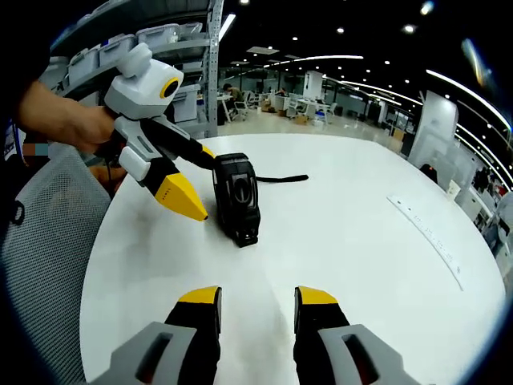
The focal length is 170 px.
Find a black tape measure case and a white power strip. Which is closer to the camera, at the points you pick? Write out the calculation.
Black tape measure case: at (236, 188), depth ~ 18.7 cm
White power strip: at (396, 200), depth ~ 30.4 cm
Comparison: 18.7 < 30.4
Answer: black tape measure case
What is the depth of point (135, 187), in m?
0.29
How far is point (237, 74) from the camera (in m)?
4.85
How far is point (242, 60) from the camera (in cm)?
451.6
